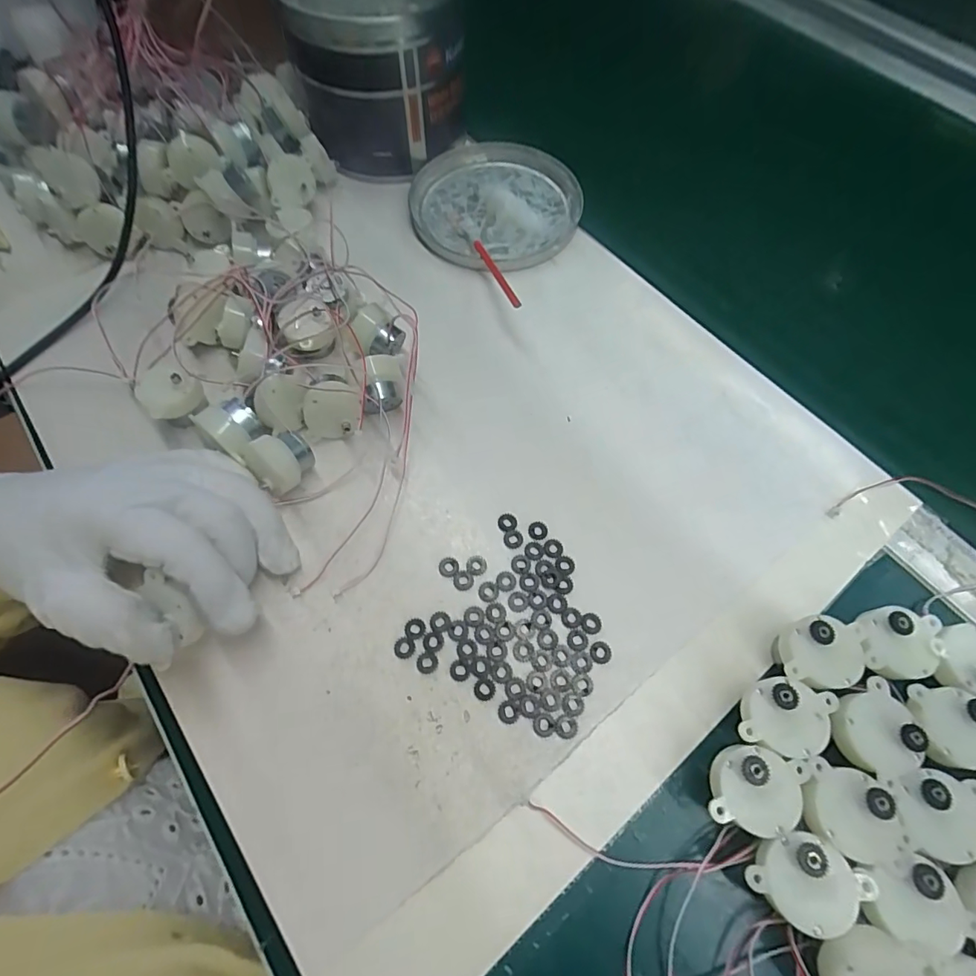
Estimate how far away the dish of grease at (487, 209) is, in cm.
38.1
